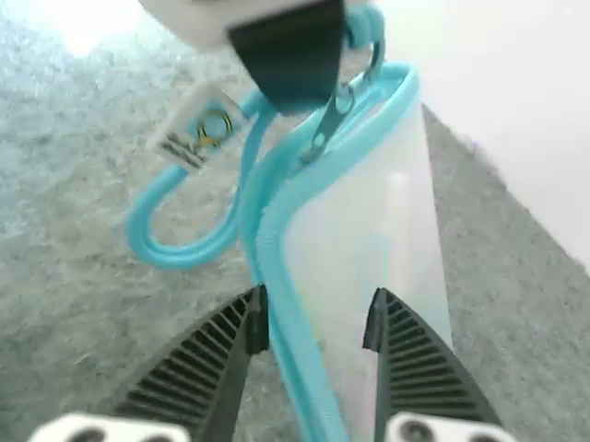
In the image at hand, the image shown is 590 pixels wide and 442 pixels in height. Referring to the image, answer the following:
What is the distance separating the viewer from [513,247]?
0.38m

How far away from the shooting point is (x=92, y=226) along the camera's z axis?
0.28m

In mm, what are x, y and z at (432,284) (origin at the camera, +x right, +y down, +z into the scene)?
(113, 54, 334)

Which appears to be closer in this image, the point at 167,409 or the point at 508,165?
the point at 167,409

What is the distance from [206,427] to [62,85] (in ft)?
1.09

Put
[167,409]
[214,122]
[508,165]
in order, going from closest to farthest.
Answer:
[167,409] → [214,122] → [508,165]

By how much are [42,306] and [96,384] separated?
55 mm

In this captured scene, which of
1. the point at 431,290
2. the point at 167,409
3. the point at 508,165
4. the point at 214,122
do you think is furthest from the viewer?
the point at 508,165

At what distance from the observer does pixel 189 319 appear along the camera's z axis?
0.864ft

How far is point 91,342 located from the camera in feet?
0.79

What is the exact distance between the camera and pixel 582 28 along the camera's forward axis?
0.36m

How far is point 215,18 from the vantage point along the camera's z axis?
93mm

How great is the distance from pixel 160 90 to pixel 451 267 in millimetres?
289

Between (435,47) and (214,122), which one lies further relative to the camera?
(435,47)

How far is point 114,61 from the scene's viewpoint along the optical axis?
0.36 m

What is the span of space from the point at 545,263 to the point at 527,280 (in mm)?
33

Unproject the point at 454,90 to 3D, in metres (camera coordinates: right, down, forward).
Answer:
(0.181, -0.138, 0.463)

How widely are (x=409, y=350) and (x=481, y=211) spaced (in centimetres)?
33.4

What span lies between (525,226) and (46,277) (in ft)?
1.32

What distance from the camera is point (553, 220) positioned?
0.42m

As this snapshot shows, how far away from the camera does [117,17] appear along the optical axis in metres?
0.39

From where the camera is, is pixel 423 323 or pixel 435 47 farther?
pixel 435 47

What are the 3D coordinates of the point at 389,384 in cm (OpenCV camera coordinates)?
(2.1, 3.6, 9.0)
